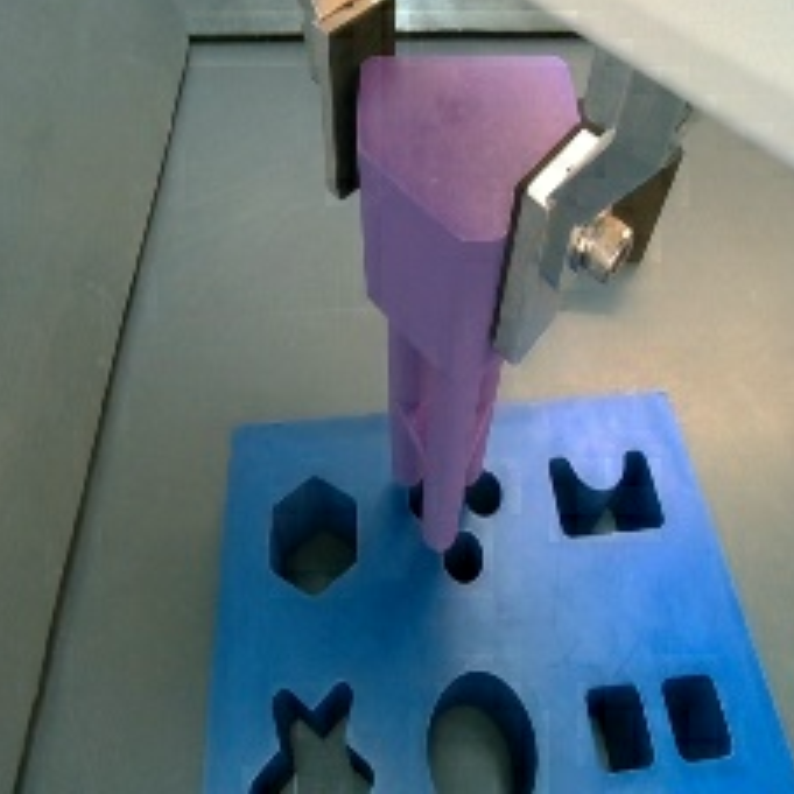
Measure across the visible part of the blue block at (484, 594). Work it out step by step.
Physical size ≈ 22.4 cm
Opposite edges: (222, 594), (732, 594)
Size in the image = 732 − 222 = 510 px
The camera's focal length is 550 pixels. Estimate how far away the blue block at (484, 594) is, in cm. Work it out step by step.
Depth = focal length × physical size / size in the image = 550 × 22.4 / 510 = 24.2 cm
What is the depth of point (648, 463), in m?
0.269
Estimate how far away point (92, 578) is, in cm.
28.6
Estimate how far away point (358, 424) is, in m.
0.274
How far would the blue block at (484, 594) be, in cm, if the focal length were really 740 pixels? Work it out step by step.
Depth = focal length × physical size / size in the image = 740 × 22.4 / 510 = 32.5 cm
